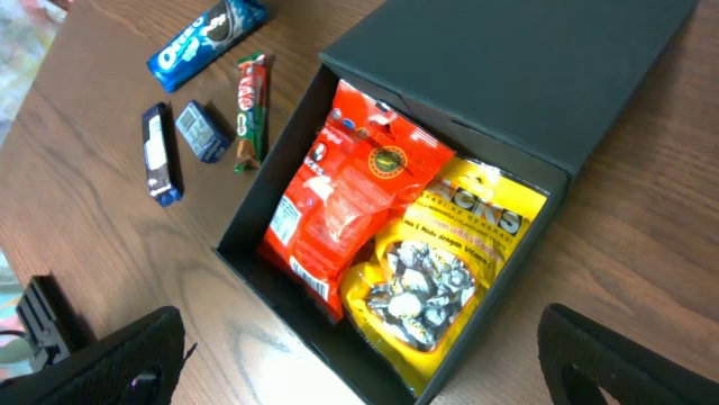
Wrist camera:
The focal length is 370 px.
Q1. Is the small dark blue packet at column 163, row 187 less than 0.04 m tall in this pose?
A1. Yes.

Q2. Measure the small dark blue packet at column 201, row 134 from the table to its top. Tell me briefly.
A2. It stands 0.024 m high.

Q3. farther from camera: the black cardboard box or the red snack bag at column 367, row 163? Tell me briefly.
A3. It would be the red snack bag.

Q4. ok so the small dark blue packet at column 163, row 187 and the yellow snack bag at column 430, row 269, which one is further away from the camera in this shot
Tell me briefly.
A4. The small dark blue packet lies farther out.

